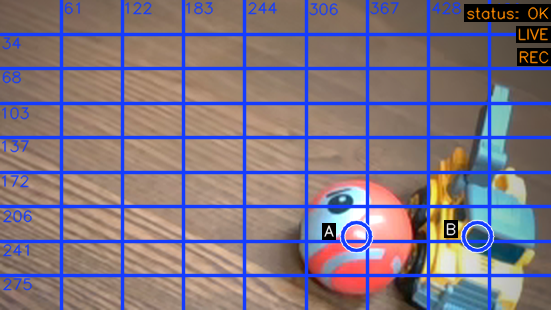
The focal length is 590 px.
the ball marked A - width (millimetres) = 56
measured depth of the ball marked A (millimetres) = 281
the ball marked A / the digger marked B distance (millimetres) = 67
